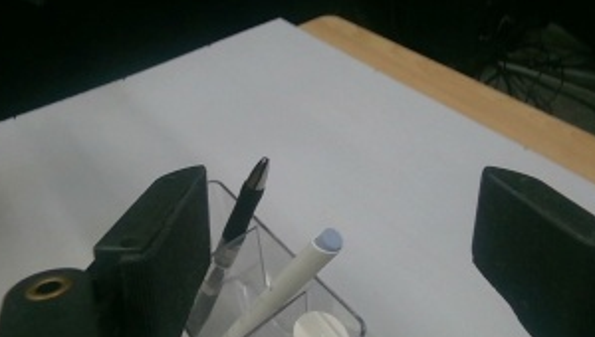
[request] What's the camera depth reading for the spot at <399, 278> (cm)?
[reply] 32.2 centimetres.
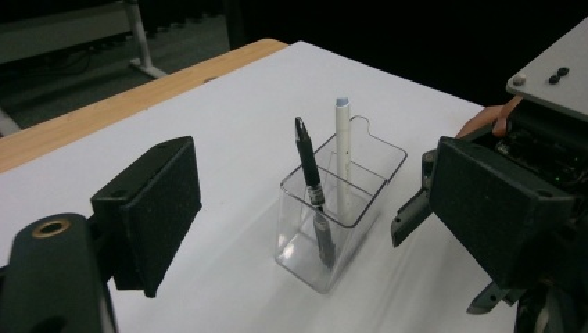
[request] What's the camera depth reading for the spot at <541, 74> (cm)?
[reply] 17.0 centimetres.
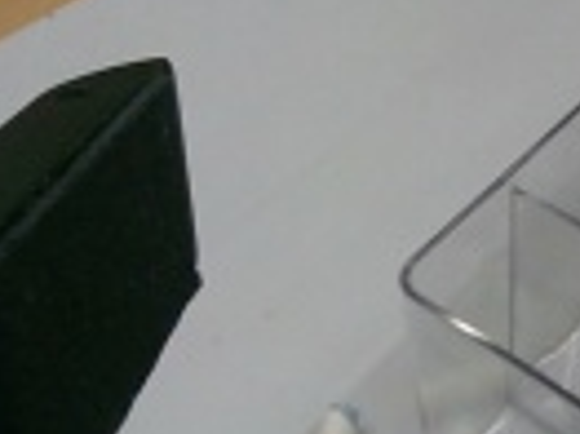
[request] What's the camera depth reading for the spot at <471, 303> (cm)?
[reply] 24.3 centimetres.
